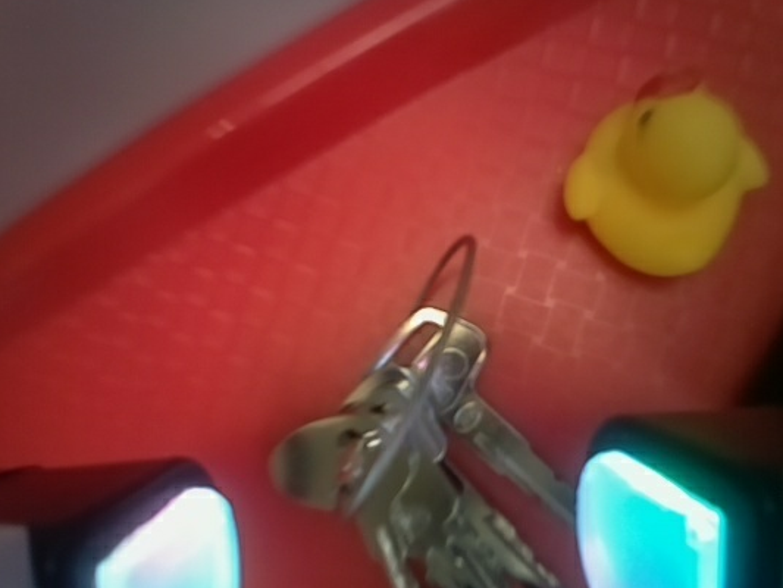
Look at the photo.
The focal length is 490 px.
how wide would u say the duck is
Report lengths in inches. Leave out the unit.
1.2
Looking at this photo, what's the depth of the duck, in inches? Leave out the unit.
3.1
